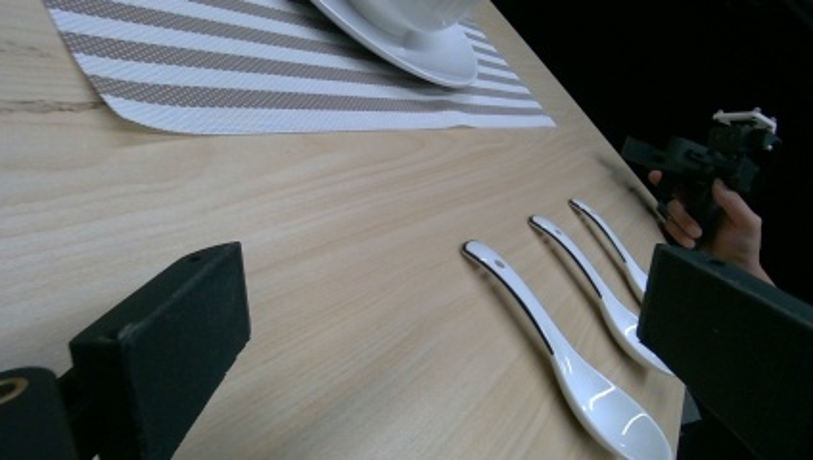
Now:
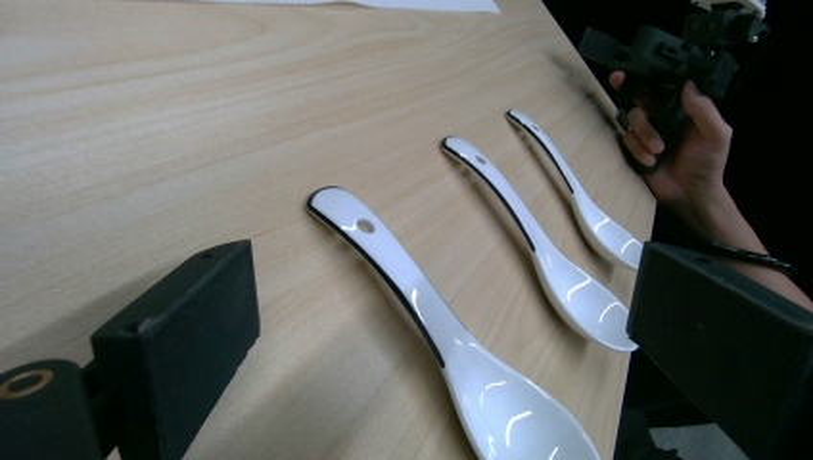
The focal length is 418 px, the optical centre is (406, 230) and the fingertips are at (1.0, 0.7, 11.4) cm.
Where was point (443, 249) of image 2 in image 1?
[540, 287]
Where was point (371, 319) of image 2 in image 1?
[503, 322]
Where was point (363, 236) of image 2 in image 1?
[499, 269]
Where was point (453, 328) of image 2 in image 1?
[555, 332]
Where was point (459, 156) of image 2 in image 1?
[542, 228]
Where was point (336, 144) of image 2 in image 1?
[471, 215]
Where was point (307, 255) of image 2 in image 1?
[465, 279]
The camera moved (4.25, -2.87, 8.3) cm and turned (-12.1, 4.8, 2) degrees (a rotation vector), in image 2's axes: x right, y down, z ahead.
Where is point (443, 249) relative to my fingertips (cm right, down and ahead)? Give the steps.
In image 1: (540, 287)
Lens distortion: small
Corrected for the turn = (540, 287) rotated by (12.1, -4.8, -2) degrees = (502, 194)
Disparity in x = 502 − 443 = 59 px
Pixels from centre = 502 − 406 = 96 px
Depth = (focal length × move right − pixels from centre × move ahead) ÷ disparity = (418 × 4.25 − 96 × 8.3) ÷ 59 = (1776.5 − 796.8) ÷ 59 = 979.7 ÷ 59 = 16.6 cm
Right of the camera = (x − centre x) × depth ÷ focal length = (443 − 406) × 16.6 ÷ 418 = 1.5 cm
Down from the camera = (y − centre y) × depth ÷ focal length = (249 − 230) × 16.6 ÷ 418 = 0.8 cm
Offset = (right, down, depth) − fingertips = (1.5, 0.8, 16.6) − (1.0, 0.7, 11.4) = (0.5, 0.1, 5.2) cm
Between the fingers? no
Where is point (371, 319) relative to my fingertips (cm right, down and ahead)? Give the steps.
In image 1: (503, 322)
Lens distortion: small
Corrected for the turn = (503, 322) rotated by (12.1, -4.8, -2) degrees = (466, 229)
Disparity in x = 466 − 371 = 95 px
Pixels from centre = 466 − 406 = 60 px
Depth = (focal length × move right − pixels from centre × move ahead) ÷ disparity = (418 × 4.25 − 60 × 8.3) ÷ 95 = (1776.5 − 498) ÷ 95 = 1278.5 ÷ 95 = 13.5 cm
Right of the camera = (x − centre x) × depth ÷ focal length = (371 − 406) × 13.5 ÷ 418 = -1.1 cm
Down from the camera = (y − centre y) × depth ÷ focal length = (319 − 230) × 13.5 ÷ 418 = 2.9 cm
Offset = (right, down, depth) − fingertips = (-1.1, 2.9, 13.5) − (1.0, 0.7, 11.4) = (-2.1, 2.2, 2.1) cm
Between the fingers? no
